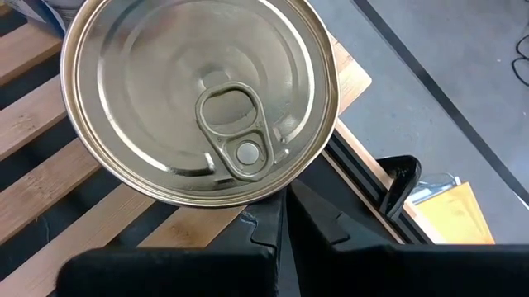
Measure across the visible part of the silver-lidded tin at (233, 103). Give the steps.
True span: about 9.1 cm
Edge pixels: (64, 103), (338, 103)
Span in pixels = 338 - 64 = 274 px
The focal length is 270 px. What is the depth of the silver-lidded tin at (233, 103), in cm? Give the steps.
Distance = focal length * true span / span in pixels = 270 * 9.1 / 274 = 9.0 cm
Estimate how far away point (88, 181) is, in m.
0.114
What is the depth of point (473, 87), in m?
1.528
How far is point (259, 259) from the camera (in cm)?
3.6
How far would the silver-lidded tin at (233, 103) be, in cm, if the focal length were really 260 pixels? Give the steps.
Distance = focal length * true span / span in pixels = 260 * 9.1 / 274 = 8.6 cm
